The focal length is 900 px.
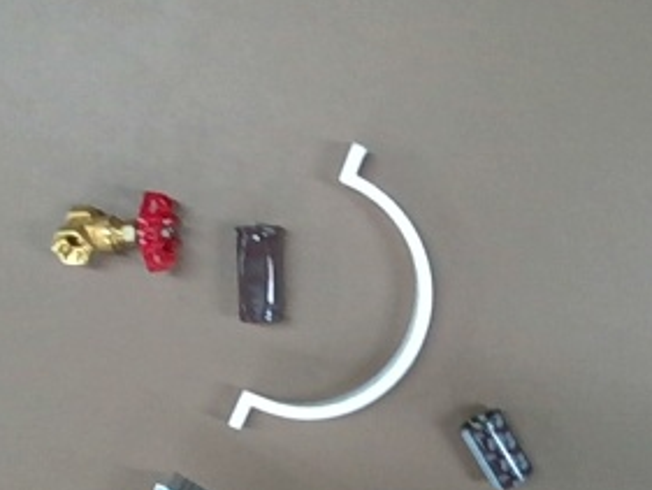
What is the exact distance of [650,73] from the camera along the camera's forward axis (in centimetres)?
59.7

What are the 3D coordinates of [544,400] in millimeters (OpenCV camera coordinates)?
(146, 105, 603)

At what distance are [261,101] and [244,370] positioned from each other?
178 mm

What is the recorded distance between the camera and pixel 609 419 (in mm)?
604

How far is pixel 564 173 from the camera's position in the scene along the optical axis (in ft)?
1.963

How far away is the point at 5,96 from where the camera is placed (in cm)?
59.6

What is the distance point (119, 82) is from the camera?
0.596 meters

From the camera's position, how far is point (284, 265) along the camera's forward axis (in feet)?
1.970

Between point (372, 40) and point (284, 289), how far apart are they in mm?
169

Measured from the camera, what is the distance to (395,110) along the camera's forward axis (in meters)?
0.597

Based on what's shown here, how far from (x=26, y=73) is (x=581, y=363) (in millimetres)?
413

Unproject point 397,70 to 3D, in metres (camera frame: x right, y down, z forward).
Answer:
(0.045, -0.110, 0.596)

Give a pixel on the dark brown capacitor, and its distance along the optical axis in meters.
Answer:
(258,272), 0.575 meters

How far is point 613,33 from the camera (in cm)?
59.6

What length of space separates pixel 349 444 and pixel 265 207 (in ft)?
0.555
